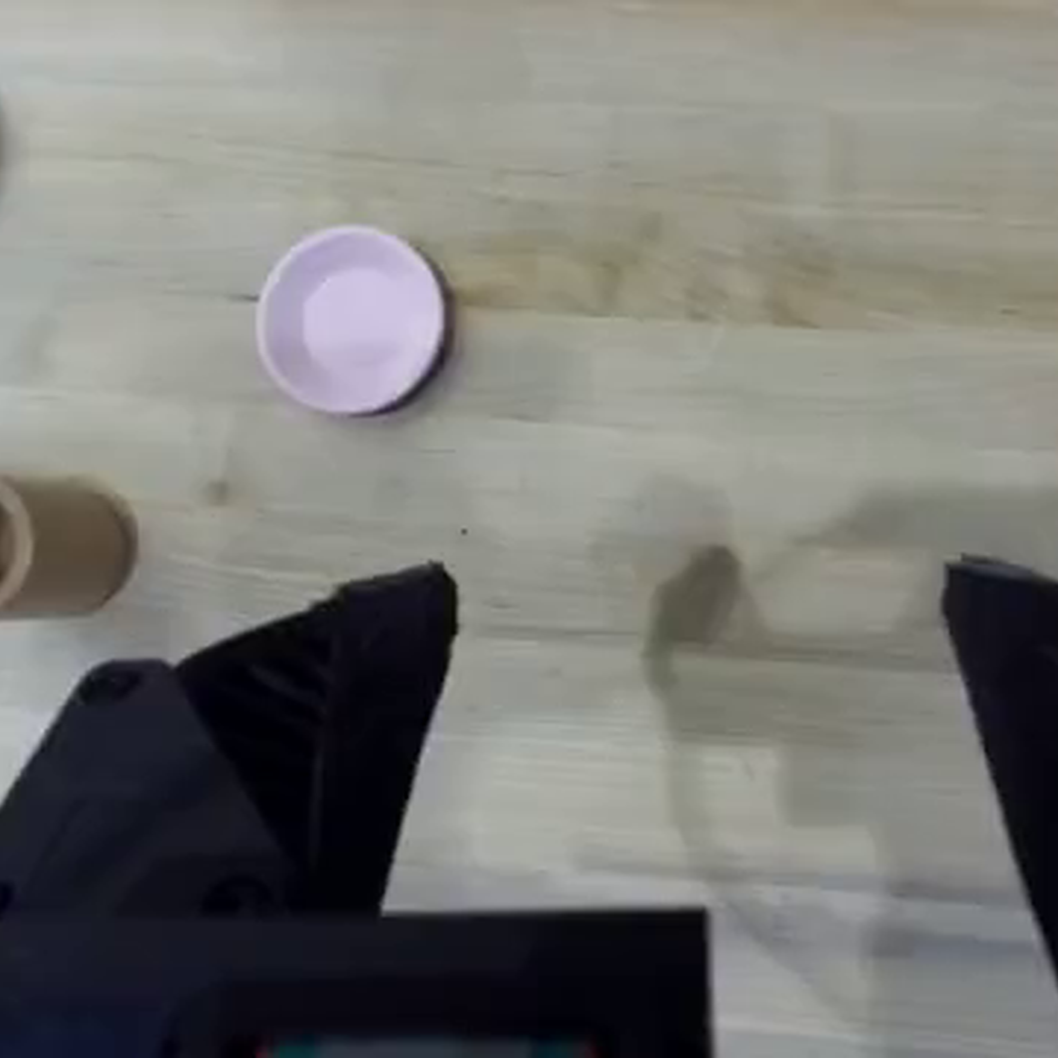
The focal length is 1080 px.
How far off is the pink plate at column 351, row 318 from whoever took this picture? about 45.4 centimetres
What distance is the wooden container at column 13, row 551 from the camera at? about 44.3 centimetres
Does the pink plate at column 351, row 318 fit in 10 centimetres of space side to side? Return a boolean. true
